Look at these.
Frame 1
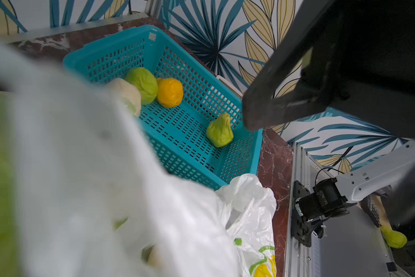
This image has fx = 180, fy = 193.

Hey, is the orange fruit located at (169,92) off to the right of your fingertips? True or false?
False
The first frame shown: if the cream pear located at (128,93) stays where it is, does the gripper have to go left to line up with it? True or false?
True
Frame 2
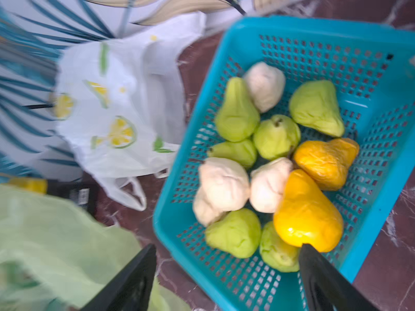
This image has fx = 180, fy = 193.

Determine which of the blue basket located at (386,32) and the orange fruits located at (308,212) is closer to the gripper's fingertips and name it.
The orange fruits
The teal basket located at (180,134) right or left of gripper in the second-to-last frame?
Left
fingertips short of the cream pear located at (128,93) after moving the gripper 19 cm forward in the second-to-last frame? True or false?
True
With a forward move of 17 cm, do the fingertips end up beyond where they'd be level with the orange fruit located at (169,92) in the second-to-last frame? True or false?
False
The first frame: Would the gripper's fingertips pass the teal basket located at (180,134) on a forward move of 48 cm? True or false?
True
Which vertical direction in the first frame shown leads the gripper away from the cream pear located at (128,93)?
Down
